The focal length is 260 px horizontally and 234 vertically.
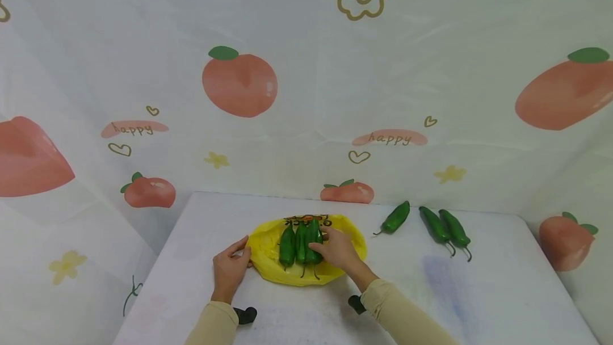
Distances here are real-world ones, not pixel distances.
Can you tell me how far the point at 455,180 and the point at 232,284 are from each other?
0.62 meters

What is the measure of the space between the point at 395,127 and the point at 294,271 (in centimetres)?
44.3

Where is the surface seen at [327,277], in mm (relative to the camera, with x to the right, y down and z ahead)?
(47, 268, 613)

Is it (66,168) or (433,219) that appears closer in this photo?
(66,168)

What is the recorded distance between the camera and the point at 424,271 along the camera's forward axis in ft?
2.21

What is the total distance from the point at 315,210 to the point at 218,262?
1.125 ft

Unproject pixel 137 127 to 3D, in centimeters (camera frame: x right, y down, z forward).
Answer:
(-40.6, -12.0, 60.8)

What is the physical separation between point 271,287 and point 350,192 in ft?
1.16

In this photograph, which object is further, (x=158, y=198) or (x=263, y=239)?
(x=158, y=198)

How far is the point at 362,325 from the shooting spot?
1.903 ft

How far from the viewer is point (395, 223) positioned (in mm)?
742

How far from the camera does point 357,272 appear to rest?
20.38 inches

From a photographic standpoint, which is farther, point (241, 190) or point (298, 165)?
point (241, 190)

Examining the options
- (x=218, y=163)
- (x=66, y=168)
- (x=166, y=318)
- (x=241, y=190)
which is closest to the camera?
(x=66, y=168)

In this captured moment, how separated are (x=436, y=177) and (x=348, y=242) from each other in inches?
12.11

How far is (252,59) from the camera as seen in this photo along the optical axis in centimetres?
48.9

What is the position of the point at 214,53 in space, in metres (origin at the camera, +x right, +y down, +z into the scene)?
(-0.169, -0.242, 0.472)

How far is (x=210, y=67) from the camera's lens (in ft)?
1.62

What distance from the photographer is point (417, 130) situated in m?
0.59

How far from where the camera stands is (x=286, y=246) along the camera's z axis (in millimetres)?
686

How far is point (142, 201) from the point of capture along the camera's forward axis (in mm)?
759

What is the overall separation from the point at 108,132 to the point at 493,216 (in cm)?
105.6

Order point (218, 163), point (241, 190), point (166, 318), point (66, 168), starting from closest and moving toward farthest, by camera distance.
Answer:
point (66, 168) → point (166, 318) → point (218, 163) → point (241, 190)
